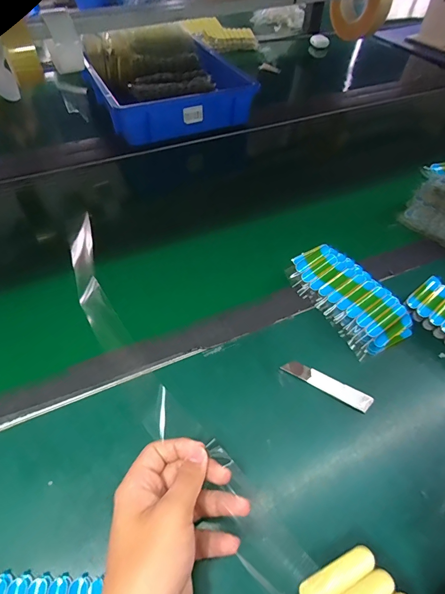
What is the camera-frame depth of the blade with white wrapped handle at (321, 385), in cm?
38.5
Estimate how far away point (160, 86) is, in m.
0.715
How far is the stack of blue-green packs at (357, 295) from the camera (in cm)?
44.8
